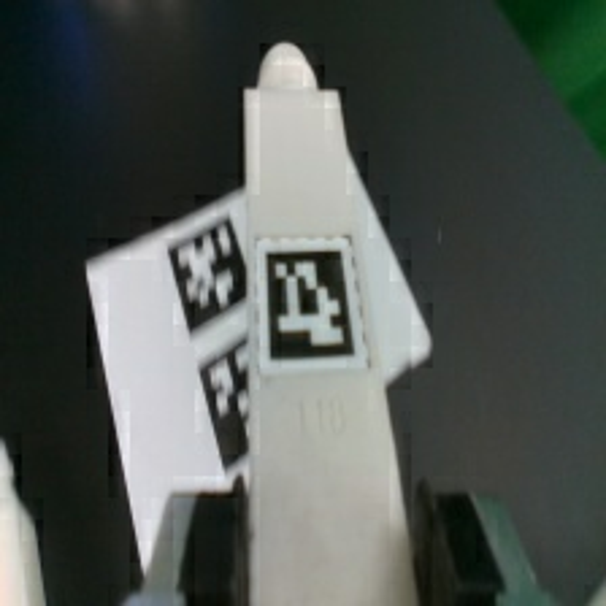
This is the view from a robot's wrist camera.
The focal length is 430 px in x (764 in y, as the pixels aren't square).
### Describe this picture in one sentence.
A long white piece with a rounded tip and a black-and-white square marker is held between gripper fingers above a white card with similar markers on a dark surface.

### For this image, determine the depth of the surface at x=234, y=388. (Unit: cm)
28.2 centimeters

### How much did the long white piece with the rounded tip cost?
I can't tell its price from the photo.

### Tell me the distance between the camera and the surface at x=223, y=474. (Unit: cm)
26.3 centimeters

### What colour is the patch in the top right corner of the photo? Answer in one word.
Green

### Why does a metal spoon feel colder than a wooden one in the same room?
Metal conducts heat away from your hand faster than wood does.

